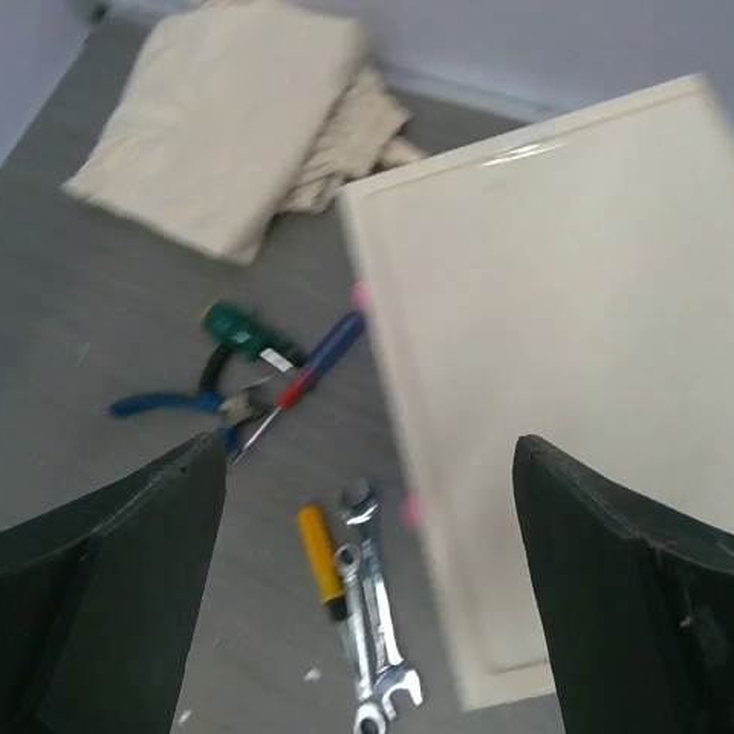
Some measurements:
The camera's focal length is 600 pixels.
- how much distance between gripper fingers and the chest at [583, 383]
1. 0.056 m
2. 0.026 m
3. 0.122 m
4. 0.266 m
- 3. 0.122 m
